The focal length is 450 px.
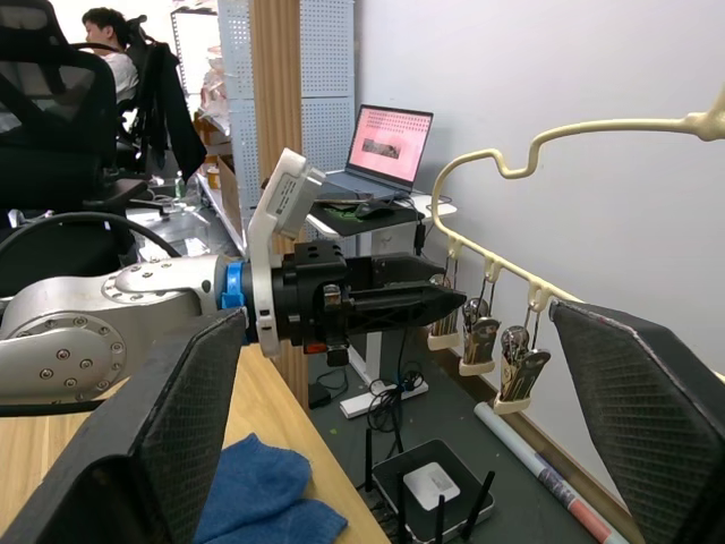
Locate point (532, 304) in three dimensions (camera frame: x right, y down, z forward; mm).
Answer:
(85, 17, 220)

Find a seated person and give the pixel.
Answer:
(102, 28)

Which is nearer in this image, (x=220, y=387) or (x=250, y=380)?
(x=220, y=387)

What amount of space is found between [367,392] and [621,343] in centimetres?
136.6

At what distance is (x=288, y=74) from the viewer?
0.445 metres

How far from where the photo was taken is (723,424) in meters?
0.059

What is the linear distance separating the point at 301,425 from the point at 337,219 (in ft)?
2.420

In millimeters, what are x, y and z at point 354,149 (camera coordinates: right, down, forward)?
(-31, -426, 1550)

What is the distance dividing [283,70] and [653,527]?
46.0 centimetres

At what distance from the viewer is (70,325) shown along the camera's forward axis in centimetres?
21.8

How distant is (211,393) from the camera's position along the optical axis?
82mm

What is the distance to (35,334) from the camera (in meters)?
0.212

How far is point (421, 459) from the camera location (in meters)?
1.124

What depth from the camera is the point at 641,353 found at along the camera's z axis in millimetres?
73

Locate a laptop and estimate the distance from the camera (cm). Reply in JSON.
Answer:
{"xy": [384, 146], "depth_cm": 142.9}

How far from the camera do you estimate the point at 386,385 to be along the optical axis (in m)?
1.386

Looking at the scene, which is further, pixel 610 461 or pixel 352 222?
pixel 352 222

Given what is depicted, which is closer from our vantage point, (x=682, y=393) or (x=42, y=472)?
(x=682, y=393)

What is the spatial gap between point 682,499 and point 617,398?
0.018 metres
